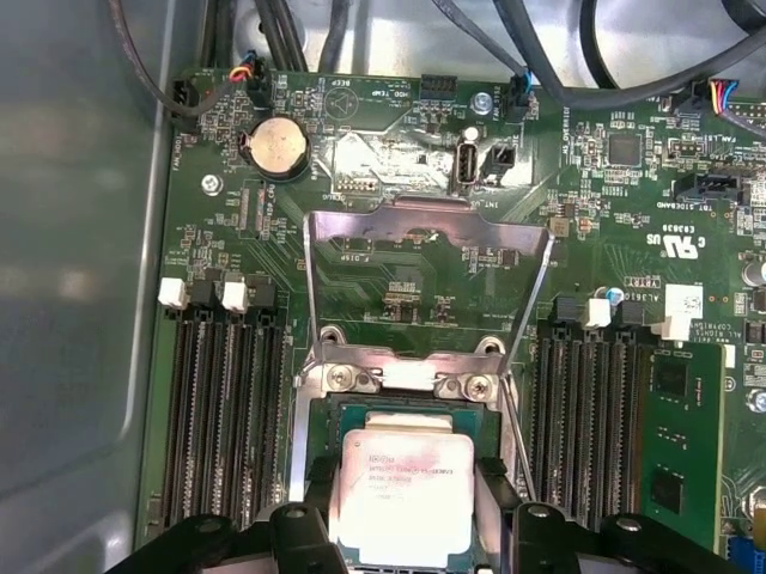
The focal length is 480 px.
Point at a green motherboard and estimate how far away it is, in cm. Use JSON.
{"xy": [589, 176], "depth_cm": 16.8}
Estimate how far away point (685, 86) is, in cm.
16.2
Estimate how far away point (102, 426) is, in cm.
14.4
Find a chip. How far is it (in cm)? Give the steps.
Pixel: (624, 144)
Opposite edges: (608, 150), (640, 150)
Size in the image = 640 - 608 = 32 px
Physical size ≈ 1.1 cm
Distance from the camera = focal length * physical size / size in the image = 480 * 1.1 / 32 = 16.5 cm
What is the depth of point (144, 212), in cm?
16.1
